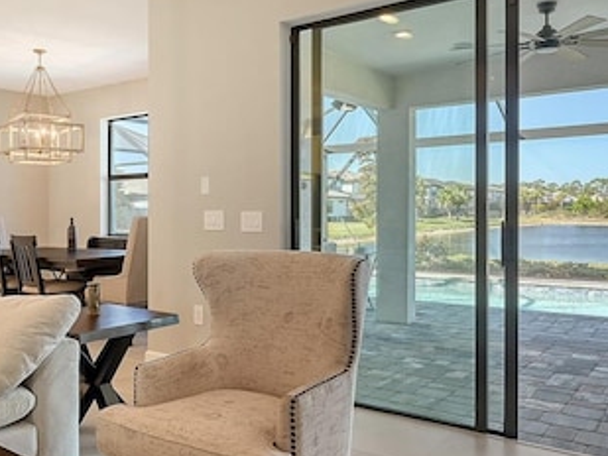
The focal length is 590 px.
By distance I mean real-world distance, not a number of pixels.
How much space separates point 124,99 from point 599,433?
235 inches

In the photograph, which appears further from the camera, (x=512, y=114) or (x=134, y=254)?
(x=134, y=254)

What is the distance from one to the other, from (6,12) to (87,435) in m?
3.37

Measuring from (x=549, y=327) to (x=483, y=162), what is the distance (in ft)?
6.73

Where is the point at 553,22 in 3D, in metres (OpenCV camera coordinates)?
(1.56, -1.29, 3.72)

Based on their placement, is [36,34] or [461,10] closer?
[461,10]

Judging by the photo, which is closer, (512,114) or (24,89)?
(512,114)

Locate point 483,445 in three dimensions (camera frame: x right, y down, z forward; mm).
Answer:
(844, 1027, 2887)

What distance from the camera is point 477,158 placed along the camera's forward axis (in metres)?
3.04

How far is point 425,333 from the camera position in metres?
3.42

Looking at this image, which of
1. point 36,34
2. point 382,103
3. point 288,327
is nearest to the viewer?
point 288,327

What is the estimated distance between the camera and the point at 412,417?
10.7 ft

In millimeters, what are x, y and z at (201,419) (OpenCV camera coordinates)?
(-340, 628, 1946)

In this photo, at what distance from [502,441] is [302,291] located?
1.39m

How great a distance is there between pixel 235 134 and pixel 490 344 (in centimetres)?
196

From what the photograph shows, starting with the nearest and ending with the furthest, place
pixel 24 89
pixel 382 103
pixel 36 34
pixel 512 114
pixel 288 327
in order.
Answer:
pixel 288 327, pixel 512 114, pixel 382 103, pixel 36 34, pixel 24 89

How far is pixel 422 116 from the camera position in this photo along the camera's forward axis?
3319mm

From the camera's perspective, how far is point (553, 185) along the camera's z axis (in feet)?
13.7

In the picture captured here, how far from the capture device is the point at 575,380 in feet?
12.9

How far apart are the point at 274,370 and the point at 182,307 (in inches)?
70.5

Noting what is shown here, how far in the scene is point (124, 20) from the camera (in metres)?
4.69

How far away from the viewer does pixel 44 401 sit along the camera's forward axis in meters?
2.21

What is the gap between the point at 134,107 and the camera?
22.7ft
